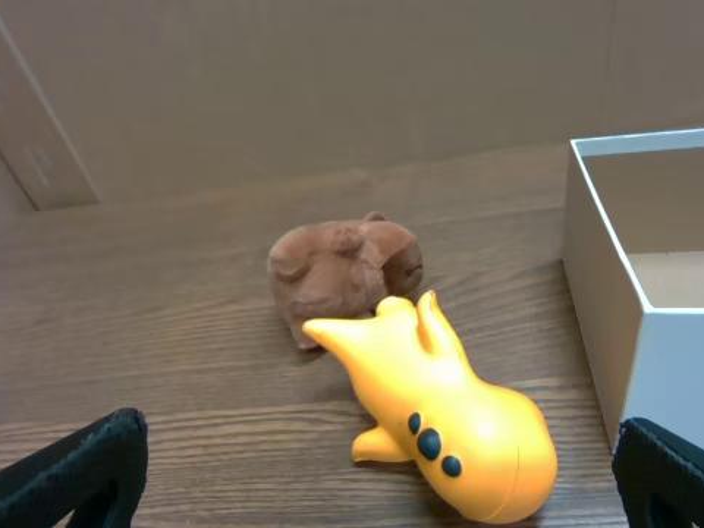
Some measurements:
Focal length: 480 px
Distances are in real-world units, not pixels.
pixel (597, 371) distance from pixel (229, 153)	509 millimeters
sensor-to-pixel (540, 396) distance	276 millimeters
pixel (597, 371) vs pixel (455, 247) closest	pixel (597, 371)
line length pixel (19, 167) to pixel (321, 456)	627 millimeters
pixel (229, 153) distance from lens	624 millimeters
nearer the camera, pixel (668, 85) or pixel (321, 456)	pixel (321, 456)
